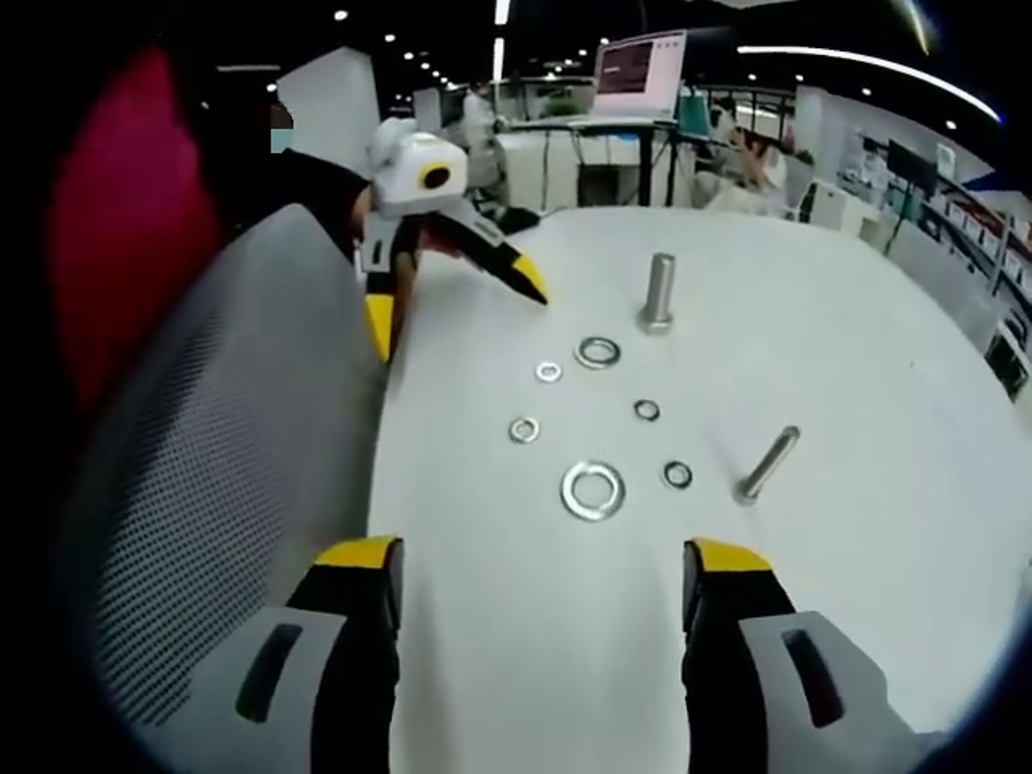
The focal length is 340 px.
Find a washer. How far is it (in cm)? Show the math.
Location: (586, 468)
Opposite edges: (561, 491), (624, 491)
Apparent size = 624 - 561 = 63 px
True size: about 3.6 cm
Depth = focal length * true size / apparent size = 340 * 3.6 / 63 = 19.4 cm
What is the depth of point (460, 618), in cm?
13.8
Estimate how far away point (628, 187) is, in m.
1.842
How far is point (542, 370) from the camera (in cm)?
25.2
